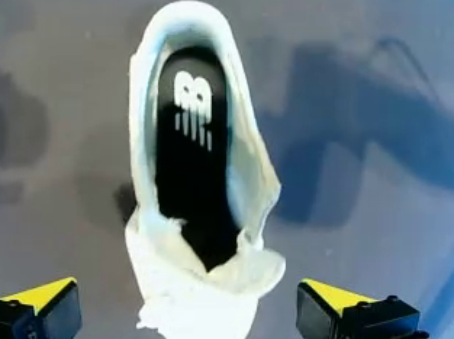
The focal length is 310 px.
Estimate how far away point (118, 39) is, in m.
0.255
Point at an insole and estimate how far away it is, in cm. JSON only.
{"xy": [193, 135], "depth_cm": 23.0}
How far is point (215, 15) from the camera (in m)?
0.150
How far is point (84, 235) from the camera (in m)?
0.270
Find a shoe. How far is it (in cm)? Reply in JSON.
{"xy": [203, 176], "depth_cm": 23.4}
